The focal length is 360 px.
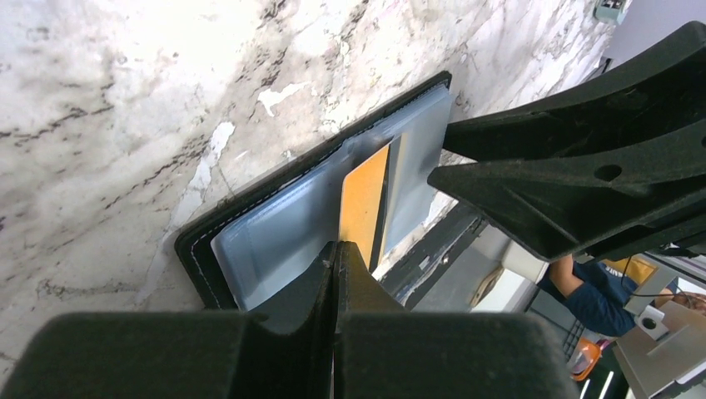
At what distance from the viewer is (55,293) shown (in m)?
0.091

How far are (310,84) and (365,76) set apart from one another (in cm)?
3.0

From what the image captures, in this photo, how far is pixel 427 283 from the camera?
38.9 cm

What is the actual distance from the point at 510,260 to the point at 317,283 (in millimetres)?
776

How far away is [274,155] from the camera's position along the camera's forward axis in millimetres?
127

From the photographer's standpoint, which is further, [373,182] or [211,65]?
[373,182]

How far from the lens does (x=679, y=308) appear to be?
0.769 metres

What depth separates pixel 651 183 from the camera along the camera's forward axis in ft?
0.448

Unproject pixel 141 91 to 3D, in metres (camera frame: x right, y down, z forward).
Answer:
(-0.050, -0.026, 0.084)

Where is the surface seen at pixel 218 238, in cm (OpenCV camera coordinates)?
(-4.5, 1.1, 11.6)

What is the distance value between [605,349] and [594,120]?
3055mm

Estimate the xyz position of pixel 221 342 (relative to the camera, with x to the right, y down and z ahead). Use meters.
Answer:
(-0.012, 0.012, 0.032)

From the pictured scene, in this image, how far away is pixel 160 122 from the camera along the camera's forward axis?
0.091 meters

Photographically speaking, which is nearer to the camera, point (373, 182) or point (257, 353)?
point (257, 353)

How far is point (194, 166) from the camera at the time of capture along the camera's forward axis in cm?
10.4

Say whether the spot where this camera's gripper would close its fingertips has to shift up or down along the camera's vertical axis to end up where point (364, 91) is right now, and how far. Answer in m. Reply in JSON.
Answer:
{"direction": "up", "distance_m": 0.065}

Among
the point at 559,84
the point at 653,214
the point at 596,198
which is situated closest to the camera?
the point at 653,214

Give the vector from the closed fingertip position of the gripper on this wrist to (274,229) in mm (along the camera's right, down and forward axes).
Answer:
(-23, -9, -15)

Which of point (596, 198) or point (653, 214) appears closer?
point (653, 214)

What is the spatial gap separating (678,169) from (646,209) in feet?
0.078

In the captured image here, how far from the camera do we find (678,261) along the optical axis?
0.657 m

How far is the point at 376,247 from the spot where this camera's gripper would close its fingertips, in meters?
0.046

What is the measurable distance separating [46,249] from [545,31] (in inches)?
13.41

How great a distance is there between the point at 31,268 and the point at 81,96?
4.3 centimetres

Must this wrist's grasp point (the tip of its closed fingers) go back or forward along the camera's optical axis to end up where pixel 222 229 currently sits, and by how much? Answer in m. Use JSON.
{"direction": "back", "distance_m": 0.031}

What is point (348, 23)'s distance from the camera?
123 mm

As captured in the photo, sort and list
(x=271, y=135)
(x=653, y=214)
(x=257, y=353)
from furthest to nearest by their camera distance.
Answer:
(x=653, y=214) > (x=271, y=135) > (x=257, y=353)
